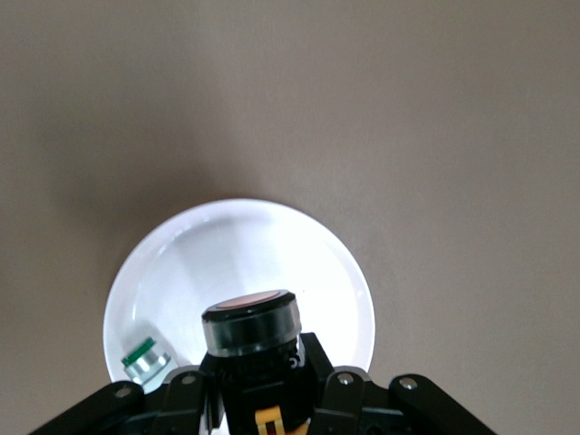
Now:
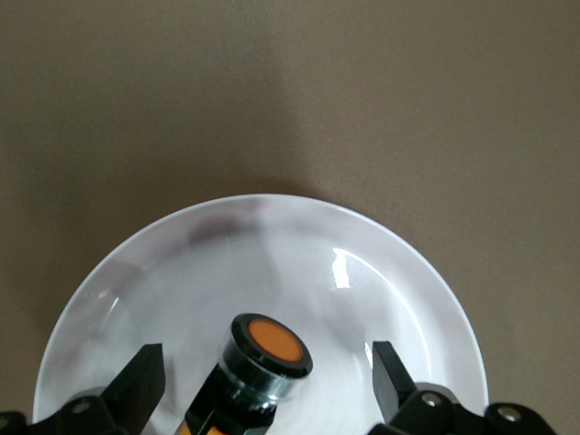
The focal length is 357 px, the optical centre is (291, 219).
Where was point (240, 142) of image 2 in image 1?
[241, 135]
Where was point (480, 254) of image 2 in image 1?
[394, 202]
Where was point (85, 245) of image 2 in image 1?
[145, 202]
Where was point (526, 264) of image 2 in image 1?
[423, 208]
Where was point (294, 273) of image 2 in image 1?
[277, 214]
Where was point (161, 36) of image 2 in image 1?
[189, 68]
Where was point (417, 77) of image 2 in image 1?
[350, 91]
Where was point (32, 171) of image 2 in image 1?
[109, 155]
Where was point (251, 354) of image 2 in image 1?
moved
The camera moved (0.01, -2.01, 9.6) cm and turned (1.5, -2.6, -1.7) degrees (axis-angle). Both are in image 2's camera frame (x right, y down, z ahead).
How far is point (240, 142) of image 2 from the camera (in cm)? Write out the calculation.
Same point in image 1: (241, 135)
Lens distortion: small
With the camera's turn undone = (241, 135) rotated by (-1.5, 2.6, 1.7) degrees = (260, 144)
Disparity in x = 260 - 240 = 20 px
Pixels from centre = 260 - 291 = -31 px
Depth = (focal length × move right - pixels from centre × move ahead) / disparity = (357 × 0.01 - (-31) × 9.6) / 20 = (3.57 - (-297.6)) / 20 = 301.17 / 20 = 15.1 cm
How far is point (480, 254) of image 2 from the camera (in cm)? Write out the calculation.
Same point in image 1: (394, 202)
Lens distortion: small
With the camera's turn undone = (394, 202) rotated by (-1.5, 2.6, 1.7) degrees = (412, 215)
Disparity in x = 412 - 480 = -68 px
Pixels from centre = 412 - 291 = 121 px
Depth = (focal length × move right - pixels from centre × move ahead) / disparity = (357 × 0.01 - 121 × 9.6) / (-68) = (3.57 - 1161.6) / (-68) = -1158.03 / (-68) = 17.0 cm
